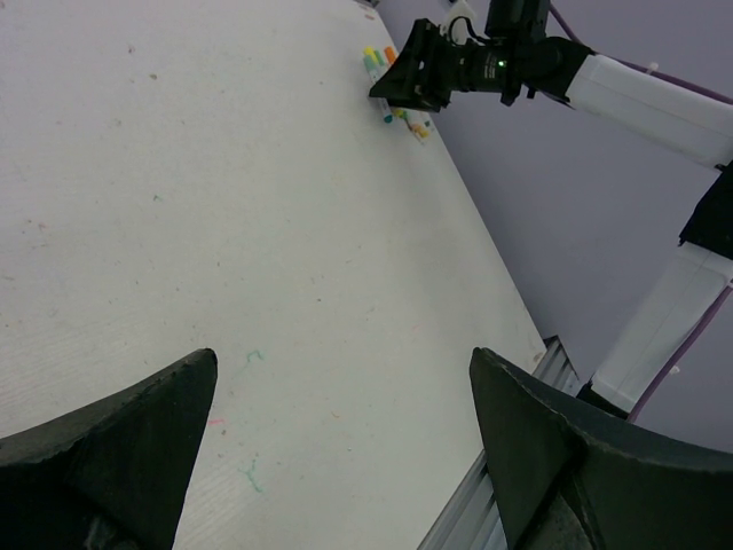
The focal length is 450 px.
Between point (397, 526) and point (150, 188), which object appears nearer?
point (150, 188)

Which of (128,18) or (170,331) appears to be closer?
(170,331)

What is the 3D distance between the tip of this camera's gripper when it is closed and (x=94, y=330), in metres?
0.219

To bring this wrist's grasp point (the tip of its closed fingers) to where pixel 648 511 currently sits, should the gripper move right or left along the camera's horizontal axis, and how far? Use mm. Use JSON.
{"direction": "right", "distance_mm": 44}

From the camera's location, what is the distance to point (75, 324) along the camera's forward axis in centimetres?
27.7

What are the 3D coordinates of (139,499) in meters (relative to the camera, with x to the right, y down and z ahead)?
(-0.051, 0.048, 0.096)

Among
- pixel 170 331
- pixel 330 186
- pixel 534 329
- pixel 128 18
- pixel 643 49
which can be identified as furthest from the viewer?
pixel 534 329

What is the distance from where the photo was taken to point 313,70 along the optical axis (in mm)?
585

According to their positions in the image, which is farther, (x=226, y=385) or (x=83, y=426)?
(x=226, y=385)

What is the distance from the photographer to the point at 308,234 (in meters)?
0.463

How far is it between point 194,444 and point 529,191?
77.5cm

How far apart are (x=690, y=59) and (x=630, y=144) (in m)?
0.131

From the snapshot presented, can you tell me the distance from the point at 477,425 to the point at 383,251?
24.6 centimetres

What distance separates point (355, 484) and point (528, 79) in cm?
47.6

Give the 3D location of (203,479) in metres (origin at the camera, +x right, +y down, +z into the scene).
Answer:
(-0.115, 0.135, 0.298)

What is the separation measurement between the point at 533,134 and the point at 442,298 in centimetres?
36.9

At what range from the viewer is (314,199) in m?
0.492

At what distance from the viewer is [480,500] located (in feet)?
1.623

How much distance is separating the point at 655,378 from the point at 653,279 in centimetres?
30.5

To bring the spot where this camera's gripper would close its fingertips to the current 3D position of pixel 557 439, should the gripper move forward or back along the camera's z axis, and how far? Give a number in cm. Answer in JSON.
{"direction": "back", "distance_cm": 6.5}

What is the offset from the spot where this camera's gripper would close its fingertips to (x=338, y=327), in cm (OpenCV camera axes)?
(-2.7, 2.4, 29.6)

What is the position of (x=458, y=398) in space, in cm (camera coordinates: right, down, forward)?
(10.5, 14.8, 55.1)

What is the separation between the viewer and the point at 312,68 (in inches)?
23.14

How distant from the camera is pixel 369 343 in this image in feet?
1.539

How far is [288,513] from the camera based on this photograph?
1.092 feet

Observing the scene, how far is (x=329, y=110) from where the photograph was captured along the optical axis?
0.578 meters

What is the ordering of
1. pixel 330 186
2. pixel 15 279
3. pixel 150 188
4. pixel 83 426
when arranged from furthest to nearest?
pixel 330 186, pixel 150 188, pixel 15 279, pixel 83 426
